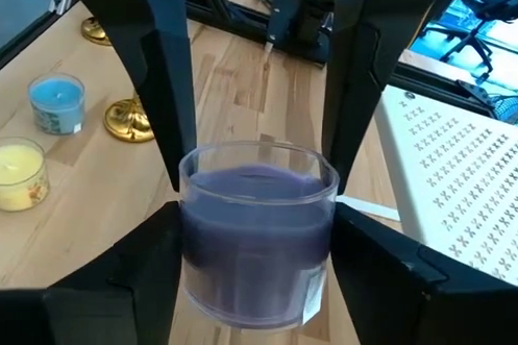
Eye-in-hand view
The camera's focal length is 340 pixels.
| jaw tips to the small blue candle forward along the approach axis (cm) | 25.1 |
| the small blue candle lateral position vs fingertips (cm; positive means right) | -18.7 |
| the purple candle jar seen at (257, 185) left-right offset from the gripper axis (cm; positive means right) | -0.1 |
